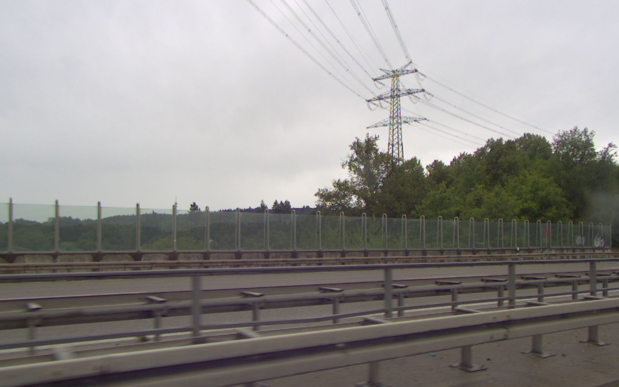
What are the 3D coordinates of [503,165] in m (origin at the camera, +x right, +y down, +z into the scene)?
(25.67, -3.40, 65.40)

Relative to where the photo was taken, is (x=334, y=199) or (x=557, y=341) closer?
(x=557, y=341)

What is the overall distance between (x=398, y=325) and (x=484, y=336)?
130cm

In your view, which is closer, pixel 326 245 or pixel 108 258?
pixel 108 258

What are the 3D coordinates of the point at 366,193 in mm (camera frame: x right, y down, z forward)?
(7182, 50, 60662)

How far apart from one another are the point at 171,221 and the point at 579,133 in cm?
5088

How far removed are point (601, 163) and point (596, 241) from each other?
28.2 feet

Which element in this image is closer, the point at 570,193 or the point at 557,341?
the point at 557,341

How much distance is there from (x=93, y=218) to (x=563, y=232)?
48763mm

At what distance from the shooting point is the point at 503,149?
65728mm

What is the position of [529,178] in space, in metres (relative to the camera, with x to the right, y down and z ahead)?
(23.65, -1.47, 53.47)

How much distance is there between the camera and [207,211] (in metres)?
26.5

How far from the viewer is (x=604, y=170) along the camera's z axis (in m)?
56.0

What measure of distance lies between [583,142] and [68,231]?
55.7 metres

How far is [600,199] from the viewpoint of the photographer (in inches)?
2194

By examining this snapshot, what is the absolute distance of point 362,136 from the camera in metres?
65.5

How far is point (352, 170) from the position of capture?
227 feet

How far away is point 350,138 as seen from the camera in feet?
221

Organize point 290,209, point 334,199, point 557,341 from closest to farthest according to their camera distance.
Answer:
point 557,341 → point 290,209 → point 334,199

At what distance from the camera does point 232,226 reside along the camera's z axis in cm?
2726

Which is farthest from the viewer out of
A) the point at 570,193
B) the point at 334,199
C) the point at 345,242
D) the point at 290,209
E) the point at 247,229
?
the point at 334,199

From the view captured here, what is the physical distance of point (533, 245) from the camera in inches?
1797

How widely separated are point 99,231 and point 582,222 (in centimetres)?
4844
